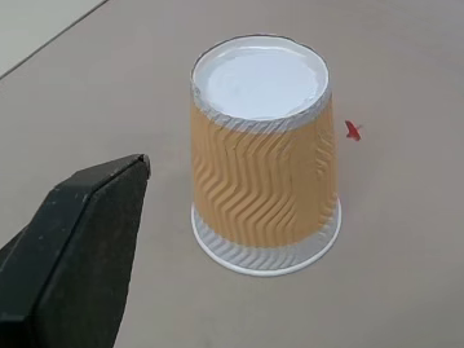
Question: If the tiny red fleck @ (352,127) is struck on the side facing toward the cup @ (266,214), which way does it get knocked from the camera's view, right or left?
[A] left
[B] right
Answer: B

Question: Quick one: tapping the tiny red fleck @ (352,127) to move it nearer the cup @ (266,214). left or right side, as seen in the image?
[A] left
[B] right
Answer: B

